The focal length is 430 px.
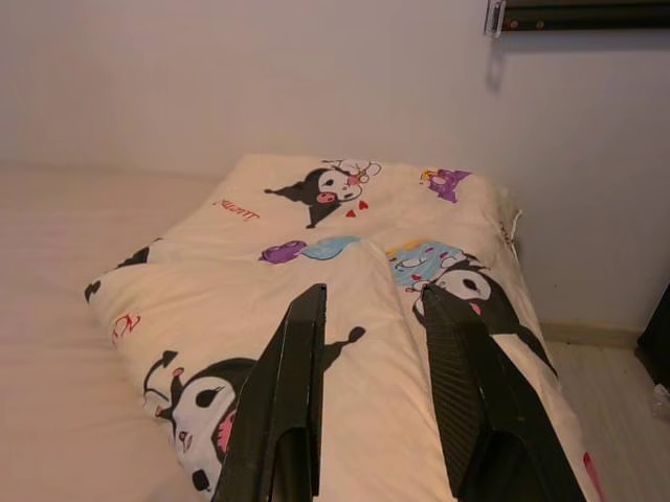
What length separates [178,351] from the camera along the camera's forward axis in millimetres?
439

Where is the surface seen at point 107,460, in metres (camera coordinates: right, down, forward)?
(-0.228, 0.216, 0.422)

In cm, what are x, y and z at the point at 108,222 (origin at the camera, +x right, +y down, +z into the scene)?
(-49.7, -5.0, 92.3)

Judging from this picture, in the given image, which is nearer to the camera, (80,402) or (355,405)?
(355,405)

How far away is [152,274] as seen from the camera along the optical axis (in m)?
0.54

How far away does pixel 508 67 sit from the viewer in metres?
0.84

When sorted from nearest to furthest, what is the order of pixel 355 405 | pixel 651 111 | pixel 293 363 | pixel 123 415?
pixel 293 363 < pixel 355 405 < pixel 123 415 < pixel 651 111

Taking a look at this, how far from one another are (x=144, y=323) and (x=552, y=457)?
0.49 m

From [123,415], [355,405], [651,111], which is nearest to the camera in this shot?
[355,405]

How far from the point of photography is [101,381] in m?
0.52

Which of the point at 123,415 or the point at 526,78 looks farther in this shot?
the point at 526,78

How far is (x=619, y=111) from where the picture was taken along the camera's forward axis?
0.85 m

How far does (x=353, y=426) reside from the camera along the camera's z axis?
0.33 metres

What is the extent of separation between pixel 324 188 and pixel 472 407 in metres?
0.81

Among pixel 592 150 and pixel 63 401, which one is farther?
pixel 592 150

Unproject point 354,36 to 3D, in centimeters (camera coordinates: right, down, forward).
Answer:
(3.7, -42.1, 85.3)

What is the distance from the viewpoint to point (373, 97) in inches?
35.53

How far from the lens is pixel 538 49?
822 millimetres

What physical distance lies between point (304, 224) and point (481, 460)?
0.71 metres

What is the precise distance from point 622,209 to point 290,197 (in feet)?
2.38

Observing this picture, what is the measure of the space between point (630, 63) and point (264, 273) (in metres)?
0.81

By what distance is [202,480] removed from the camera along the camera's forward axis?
0.35 metres

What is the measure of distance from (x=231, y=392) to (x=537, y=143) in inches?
31.86
